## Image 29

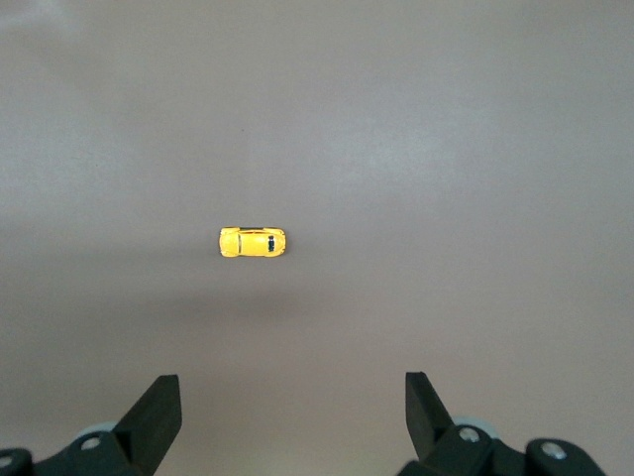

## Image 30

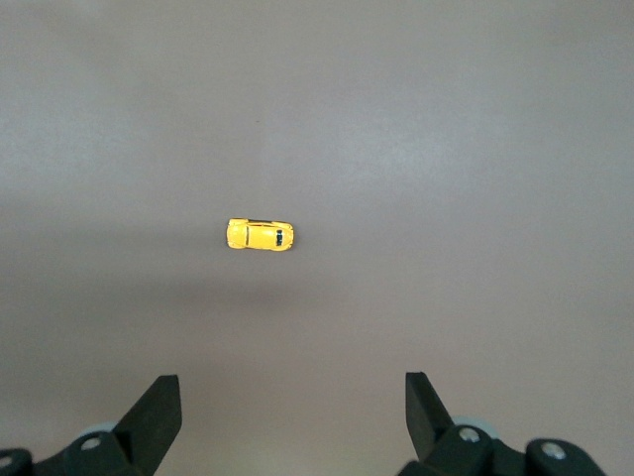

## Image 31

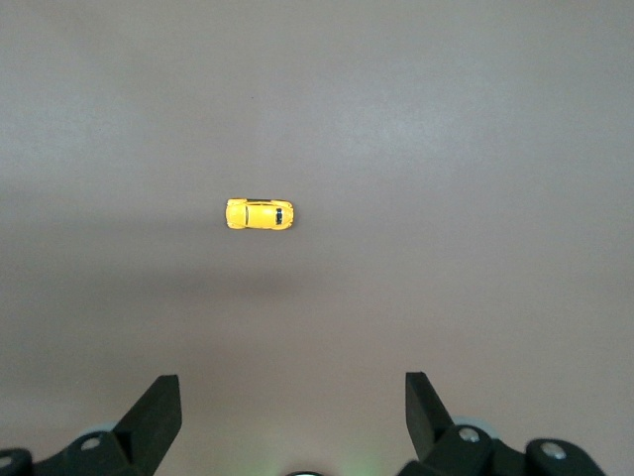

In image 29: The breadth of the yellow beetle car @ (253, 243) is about 4.3 cm.
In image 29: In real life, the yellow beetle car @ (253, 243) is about 10.3 cm long.
